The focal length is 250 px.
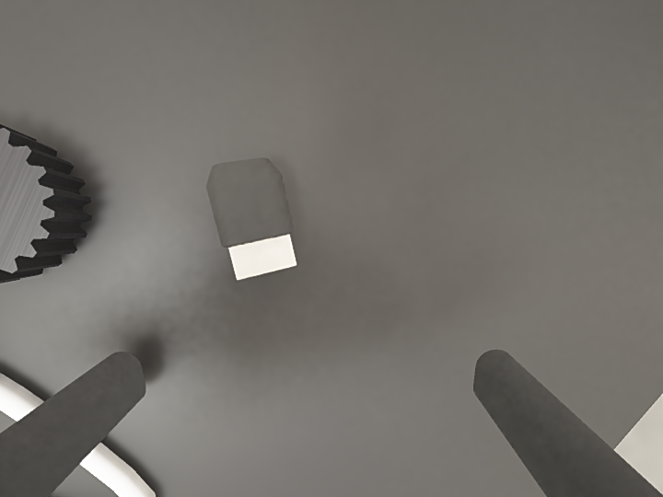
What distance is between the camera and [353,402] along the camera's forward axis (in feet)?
0.373

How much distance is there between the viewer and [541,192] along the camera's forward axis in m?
0.138

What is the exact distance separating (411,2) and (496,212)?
0.106 meters

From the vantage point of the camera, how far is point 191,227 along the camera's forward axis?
3.63 inches

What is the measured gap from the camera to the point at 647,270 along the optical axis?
0.168m

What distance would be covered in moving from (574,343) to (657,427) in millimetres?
418

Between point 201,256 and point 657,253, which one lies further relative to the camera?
point 657,253

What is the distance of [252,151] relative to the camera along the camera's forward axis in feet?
0.317

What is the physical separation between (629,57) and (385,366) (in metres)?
0.234

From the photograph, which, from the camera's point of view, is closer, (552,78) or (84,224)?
(84,224)

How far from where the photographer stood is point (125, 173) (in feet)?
0.282

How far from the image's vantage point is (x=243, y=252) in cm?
8.3

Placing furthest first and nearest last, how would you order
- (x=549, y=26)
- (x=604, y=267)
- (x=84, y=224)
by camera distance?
(x=604, y=267)
(x=549, y=26)
(x=84, y=224)

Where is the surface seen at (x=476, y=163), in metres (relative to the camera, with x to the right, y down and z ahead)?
(0.073, -0.043, 0.125)

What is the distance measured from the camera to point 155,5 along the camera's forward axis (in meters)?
0.086

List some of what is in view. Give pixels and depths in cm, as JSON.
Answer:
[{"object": "plug", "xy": [251, 215], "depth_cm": 8.1}]

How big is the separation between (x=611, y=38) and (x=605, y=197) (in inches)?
3.64

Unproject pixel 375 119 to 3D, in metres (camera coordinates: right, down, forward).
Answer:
(0.019, -0.057, 0.110)
